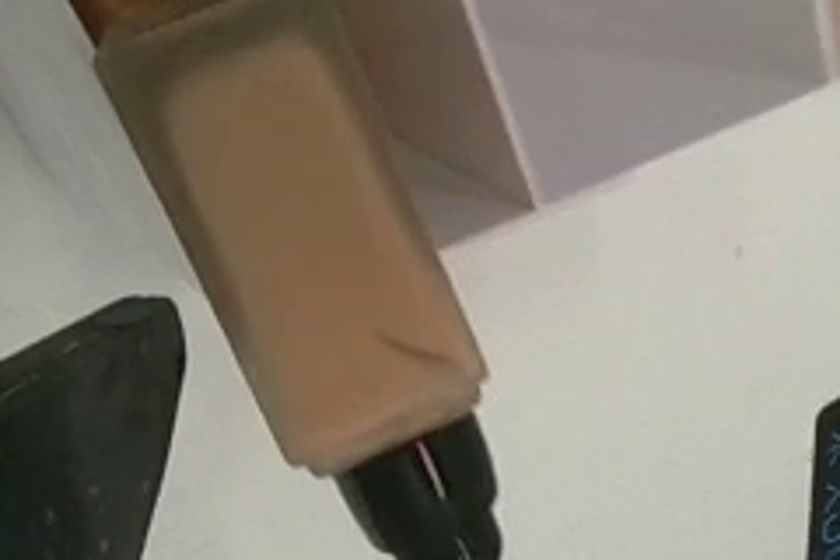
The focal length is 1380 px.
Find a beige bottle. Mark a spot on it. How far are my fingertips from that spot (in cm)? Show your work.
Where the fingertips would meet: pixel (520, 335), depth ≈ 14.9 cm
Beige bottle: pixel (232, 71), depth ≈ 18.1 cm
Ahead = object depth - fingertip depth = 18.1 - 14.9 = 3.2 cm
Right of the fingertips ≈ -3.9 cm
Down from the fingertips ≈ -3.1 cm
Total distance = √(ahead² + right² + down²) = √(3.2² + (-3.9)² + (-3.1)²) = 5.9 cm
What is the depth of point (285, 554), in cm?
33.3
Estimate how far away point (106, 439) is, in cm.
13.1
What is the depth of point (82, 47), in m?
0.185
